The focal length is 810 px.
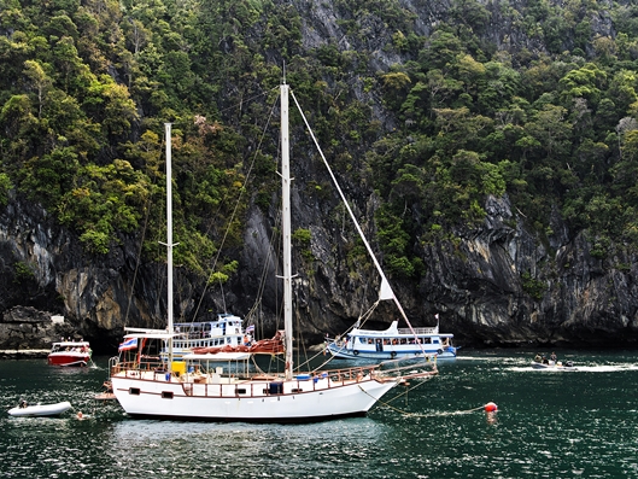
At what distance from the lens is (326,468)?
28.9 meters

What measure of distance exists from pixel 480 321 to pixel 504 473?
51902 millimetres

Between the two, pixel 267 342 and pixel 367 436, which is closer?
pixel 367 436

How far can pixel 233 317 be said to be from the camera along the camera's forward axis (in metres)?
70.9

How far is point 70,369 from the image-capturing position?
60.8 meters

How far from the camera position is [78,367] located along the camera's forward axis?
63.0 meters

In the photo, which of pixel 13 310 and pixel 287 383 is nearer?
pixel 287 383

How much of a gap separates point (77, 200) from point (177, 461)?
157 ft

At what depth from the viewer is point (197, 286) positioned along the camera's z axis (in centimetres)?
7673

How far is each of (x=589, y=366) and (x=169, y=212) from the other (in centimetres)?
3411

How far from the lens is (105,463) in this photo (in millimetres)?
30053

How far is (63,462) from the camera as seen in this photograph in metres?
30.4

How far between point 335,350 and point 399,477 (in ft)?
147

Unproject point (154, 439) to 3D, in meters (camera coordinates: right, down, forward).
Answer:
(-6.95, 8.49, 34.32)

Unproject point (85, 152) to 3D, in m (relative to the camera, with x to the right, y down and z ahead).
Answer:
(-22.05, -8.18, 76.38)

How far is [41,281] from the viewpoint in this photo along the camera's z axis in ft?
235

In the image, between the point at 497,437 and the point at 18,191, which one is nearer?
the point at 497,437

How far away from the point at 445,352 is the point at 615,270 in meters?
21.2

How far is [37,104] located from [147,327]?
23801 mm

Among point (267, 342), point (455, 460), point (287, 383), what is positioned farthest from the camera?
point (267, 342)

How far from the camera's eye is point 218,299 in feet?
256

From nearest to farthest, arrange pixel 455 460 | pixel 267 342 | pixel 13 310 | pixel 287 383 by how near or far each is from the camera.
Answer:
pixel 455 460 < pixel 287 383 < pixel 267 342 < pixel 13 310

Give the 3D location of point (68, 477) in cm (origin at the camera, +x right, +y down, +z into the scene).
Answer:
(-875, 829, 2828)
